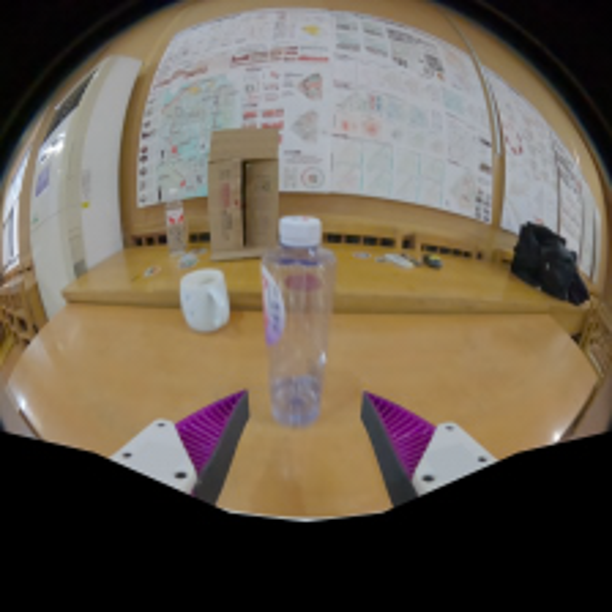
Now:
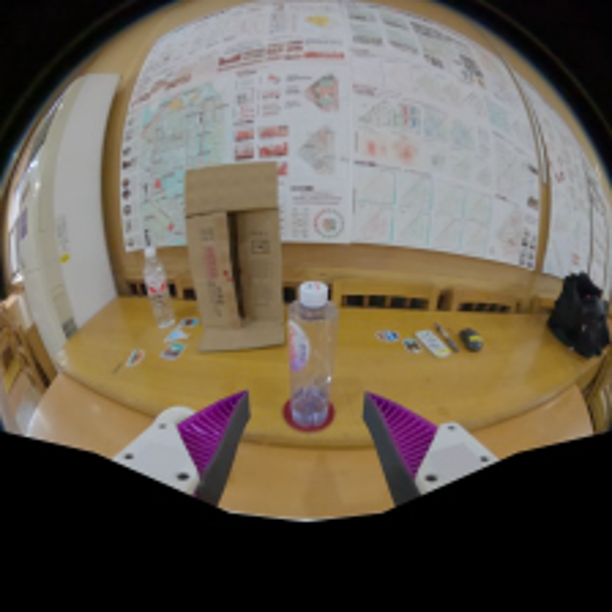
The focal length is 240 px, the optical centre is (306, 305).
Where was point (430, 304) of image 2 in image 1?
[397, 243]
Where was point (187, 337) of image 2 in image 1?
[197, 257]
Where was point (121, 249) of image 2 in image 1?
[133, 206]
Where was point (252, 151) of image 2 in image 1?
[255, 126]
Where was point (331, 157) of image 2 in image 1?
[315, 131]
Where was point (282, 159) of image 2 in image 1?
[278, 132]
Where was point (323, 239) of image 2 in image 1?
[308, 188]
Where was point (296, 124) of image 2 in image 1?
[290, 108]
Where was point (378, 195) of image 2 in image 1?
[350, 158]
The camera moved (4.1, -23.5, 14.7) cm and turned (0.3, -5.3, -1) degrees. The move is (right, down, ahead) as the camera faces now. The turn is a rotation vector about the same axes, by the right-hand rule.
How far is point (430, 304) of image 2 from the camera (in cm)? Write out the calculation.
In image 1: (397, 243)
Lens distortion: too large to triangulate
Depth ≈ 72.2 cm
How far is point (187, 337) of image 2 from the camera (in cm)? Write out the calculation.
In image 1: (197, 257)
Lens distortion: too large to triangulate
Depth ≈ 57.1 cm
